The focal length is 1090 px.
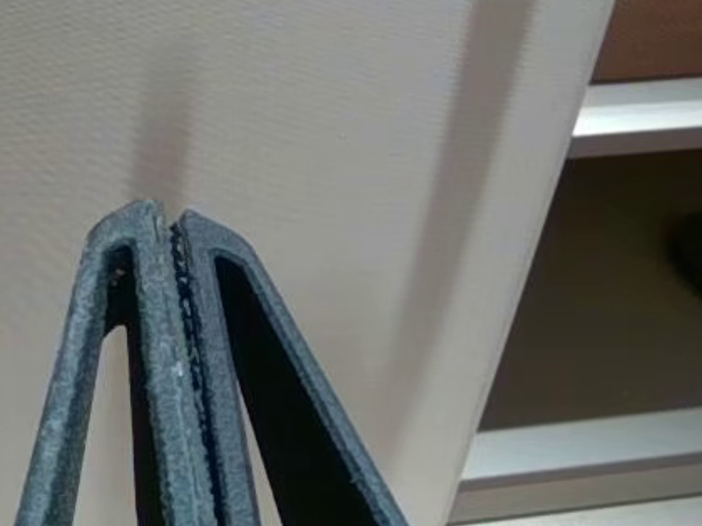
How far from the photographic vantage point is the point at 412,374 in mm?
727

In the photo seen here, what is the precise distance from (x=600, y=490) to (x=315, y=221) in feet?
1.904

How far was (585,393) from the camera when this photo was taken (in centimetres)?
112.6

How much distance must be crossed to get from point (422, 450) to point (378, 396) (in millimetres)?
75

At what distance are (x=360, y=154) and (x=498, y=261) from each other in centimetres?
13.6

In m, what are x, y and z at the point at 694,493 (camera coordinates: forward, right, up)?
(1.122, 0.309, -0.217)

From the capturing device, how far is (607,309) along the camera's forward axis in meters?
1.216

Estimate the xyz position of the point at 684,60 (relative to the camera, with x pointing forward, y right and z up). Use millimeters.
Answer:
(838, 222, 140)

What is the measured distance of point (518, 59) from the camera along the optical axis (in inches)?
23.40

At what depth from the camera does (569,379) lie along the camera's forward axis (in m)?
1.136

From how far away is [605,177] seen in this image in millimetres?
1374

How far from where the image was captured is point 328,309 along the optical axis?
2.163 ft

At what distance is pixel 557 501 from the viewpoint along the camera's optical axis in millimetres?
1076

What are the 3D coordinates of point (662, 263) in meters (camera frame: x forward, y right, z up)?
(1.280, 0.319, -0.001)

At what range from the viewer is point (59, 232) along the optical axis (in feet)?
1.796
